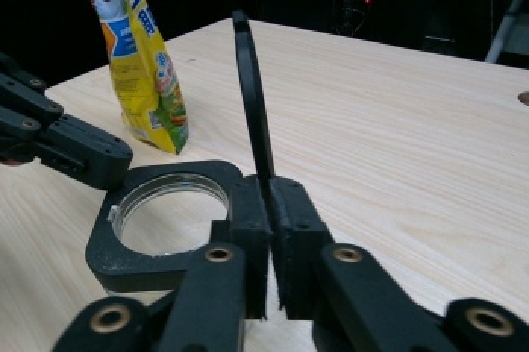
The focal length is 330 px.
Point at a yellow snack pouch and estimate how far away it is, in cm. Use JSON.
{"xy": [146, 75], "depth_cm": 28.3}
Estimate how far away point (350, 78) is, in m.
0.44
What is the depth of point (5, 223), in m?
0.28
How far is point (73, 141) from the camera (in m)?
0.15
